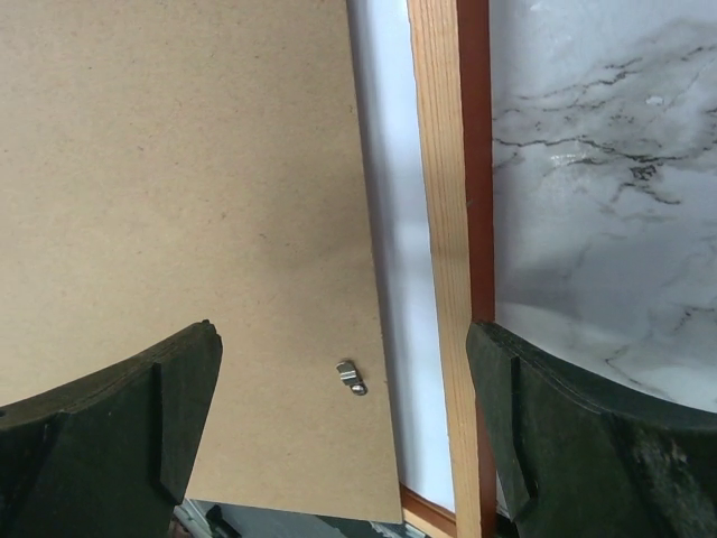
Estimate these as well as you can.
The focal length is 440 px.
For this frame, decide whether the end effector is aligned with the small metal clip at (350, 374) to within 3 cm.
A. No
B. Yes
A. No
